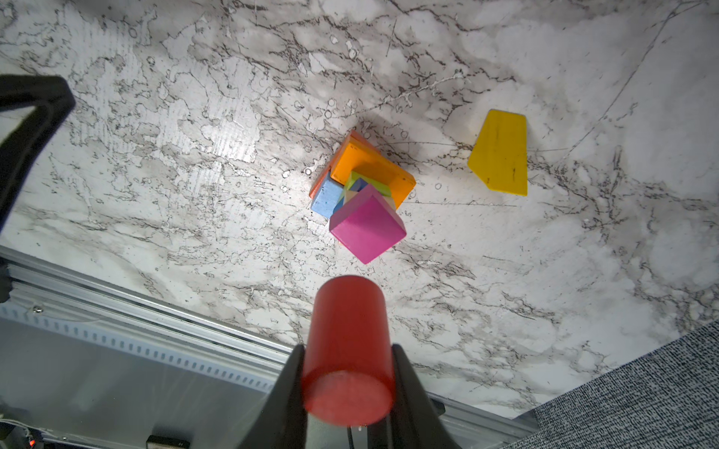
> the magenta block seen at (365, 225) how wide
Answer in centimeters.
about 3.1 centimeters
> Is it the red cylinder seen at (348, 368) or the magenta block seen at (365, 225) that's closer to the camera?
the red cylinder
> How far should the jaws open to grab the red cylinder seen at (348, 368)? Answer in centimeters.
about 2.7 centimeters
